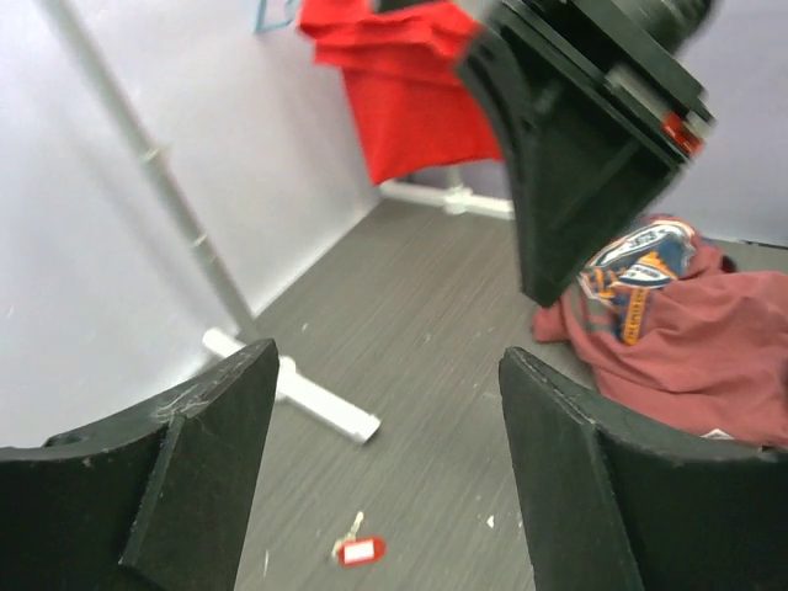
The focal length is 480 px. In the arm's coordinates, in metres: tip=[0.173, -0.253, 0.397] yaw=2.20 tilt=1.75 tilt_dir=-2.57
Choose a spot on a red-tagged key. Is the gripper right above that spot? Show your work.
Red-tagged key: at (362, 550)
Going straight down, the gripper lands: below the picture
Error right in the picture ≈ -0.134 m
Error up in the picture ≈ 0.105 m
Picture right, in the arm's axes = (cos(yaw), sin(yaw)) = (cos(2.20), sin(2.20)) = (-0.589, 0.808)
Picture up, in the arm's axes = (-sin(yaw), cos(yaw)) = (-0.808, -0.589)
Move = error right * picture right + error up * picture up = -0.134 * (-0.589, 0.808) + 0.105 * (-0.808, -0.589) = (-0.006, -0.170) m
Goal = tip + move = (0.173, -0.253) + (-0.006, -0.170) = (0.167, -0.423) m
Distance to move = sqrt((-0.006)^2 + (-0.170)^2) = 0.170 m
Lined up (within 0.02 m)? 0.170 >= 0.02, so no
